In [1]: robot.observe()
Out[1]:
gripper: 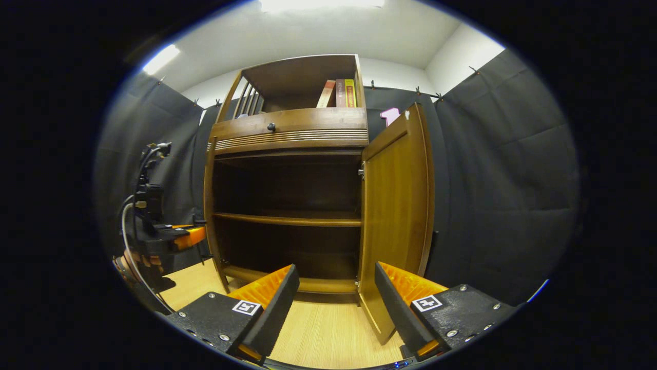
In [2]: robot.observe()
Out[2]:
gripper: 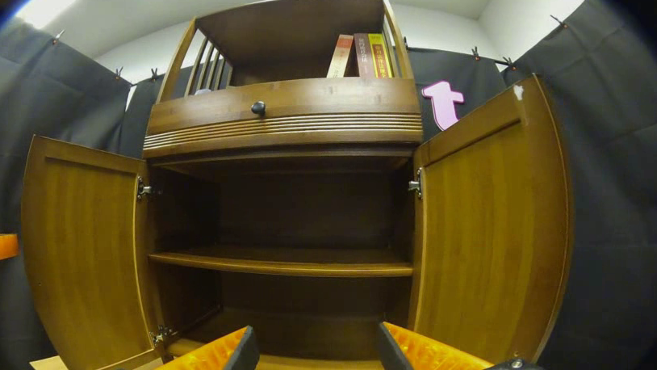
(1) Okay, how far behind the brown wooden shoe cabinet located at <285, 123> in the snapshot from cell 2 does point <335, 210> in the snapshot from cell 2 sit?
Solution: 12.5 in
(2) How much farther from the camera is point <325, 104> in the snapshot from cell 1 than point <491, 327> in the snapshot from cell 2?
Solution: 17.7 in
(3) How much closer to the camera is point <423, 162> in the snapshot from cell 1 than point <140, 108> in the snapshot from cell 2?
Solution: 35.2 in
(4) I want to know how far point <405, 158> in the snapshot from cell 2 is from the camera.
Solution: 18.0 in
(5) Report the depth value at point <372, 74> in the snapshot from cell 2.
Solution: 24.2 in
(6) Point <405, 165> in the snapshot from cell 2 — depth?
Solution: 20.5 in
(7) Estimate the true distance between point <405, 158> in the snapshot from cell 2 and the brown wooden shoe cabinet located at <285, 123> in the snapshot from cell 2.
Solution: 8.9 in
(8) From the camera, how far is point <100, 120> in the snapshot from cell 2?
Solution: 34.0 in
